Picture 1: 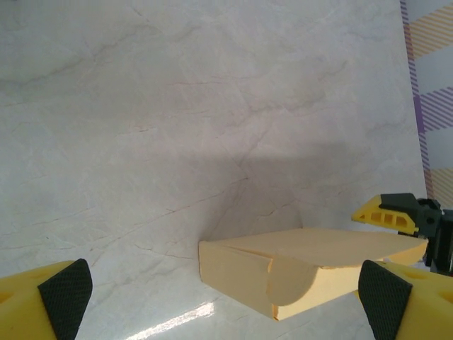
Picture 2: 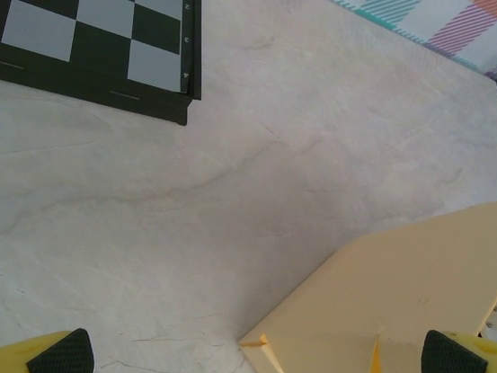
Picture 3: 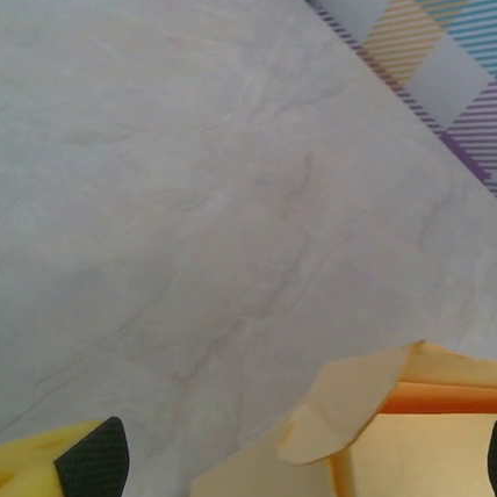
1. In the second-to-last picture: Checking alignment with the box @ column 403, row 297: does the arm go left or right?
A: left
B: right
B: right
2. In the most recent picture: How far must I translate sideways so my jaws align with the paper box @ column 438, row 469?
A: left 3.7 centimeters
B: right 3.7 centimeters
B: right 3.7 centimeters
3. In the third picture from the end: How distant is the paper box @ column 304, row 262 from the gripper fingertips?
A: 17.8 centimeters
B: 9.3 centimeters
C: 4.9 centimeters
B: 9.3 centimeters
